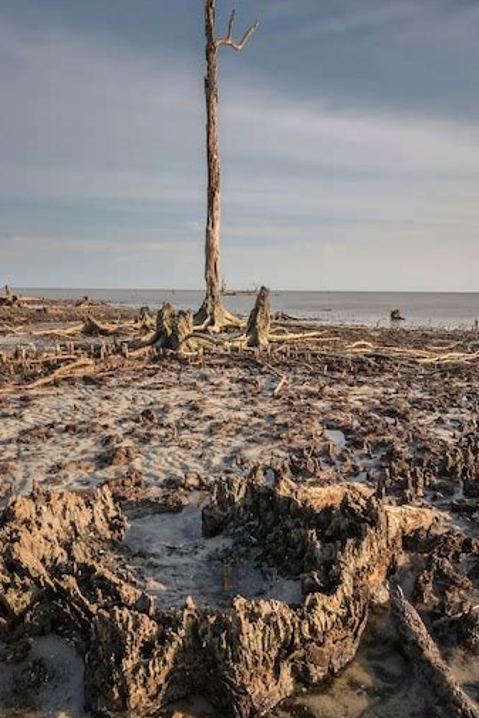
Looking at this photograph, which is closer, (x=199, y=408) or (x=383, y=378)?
(x=199, y=408)

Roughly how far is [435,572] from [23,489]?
12.1 ft

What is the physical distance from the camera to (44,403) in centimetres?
875

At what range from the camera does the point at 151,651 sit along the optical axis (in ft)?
9.41

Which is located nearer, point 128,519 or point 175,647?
point 175,647

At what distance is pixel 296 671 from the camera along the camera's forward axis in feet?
10.1

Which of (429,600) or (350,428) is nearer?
(429,600)

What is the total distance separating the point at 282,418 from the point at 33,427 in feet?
11.4

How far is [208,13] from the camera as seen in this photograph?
50.1 feet

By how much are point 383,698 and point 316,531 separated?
1.09 m

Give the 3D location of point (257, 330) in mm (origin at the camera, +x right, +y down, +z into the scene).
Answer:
(476, -742, 14661)

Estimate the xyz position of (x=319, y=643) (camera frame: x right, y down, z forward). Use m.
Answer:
(0.43, 1.53, 3.12)

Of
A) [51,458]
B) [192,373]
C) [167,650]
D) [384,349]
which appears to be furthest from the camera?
[384,349]

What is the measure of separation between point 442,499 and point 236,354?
29.0 feet

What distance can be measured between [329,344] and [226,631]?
13.9m

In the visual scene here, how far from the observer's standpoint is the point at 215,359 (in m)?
13.6

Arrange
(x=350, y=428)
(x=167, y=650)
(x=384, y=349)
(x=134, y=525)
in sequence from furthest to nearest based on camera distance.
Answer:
(x=384, y=349) > (x=350, y=428) > (x=134, y=525) > (x=167, y=650)

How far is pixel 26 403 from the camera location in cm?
869

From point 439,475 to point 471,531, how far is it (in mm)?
1326

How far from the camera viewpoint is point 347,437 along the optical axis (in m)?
7.58

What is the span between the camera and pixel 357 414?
876cm

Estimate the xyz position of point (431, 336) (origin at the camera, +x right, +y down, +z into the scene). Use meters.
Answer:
(7.22, -0.87, 21.45)

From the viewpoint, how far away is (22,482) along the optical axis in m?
5.58
